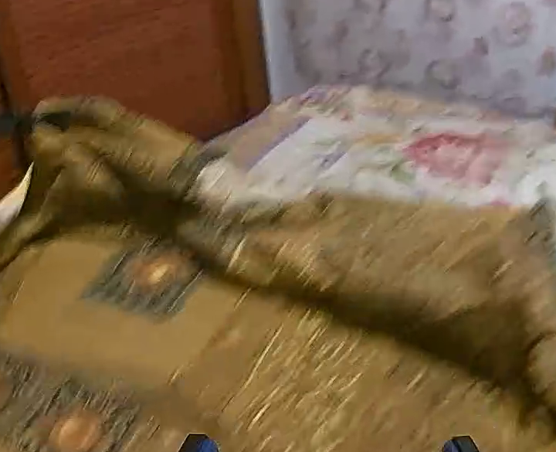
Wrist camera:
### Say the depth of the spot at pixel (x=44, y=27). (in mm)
908 mm.

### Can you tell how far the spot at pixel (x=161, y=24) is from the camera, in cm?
119.4 cm.

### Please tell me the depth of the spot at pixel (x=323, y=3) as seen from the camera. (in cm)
220.1 cm.

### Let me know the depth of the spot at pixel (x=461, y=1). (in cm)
184.8 cm.

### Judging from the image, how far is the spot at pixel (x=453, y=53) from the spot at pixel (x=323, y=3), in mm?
677 mm.

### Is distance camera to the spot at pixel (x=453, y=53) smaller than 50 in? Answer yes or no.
No.

